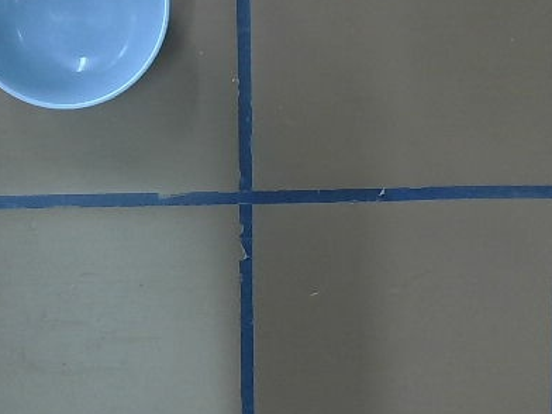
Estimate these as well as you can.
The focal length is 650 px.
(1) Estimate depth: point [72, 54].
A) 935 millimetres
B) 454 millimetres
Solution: B
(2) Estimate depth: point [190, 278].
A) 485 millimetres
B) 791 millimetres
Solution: A
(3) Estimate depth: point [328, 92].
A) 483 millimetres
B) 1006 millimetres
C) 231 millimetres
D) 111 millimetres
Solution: A
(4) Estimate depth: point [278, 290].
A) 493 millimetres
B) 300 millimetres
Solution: A
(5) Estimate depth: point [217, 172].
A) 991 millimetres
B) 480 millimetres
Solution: B
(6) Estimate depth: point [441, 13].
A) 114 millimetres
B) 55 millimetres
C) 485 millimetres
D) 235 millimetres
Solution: C
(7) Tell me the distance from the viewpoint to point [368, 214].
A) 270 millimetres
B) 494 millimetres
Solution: B
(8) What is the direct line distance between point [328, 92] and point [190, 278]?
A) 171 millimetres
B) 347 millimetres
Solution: A
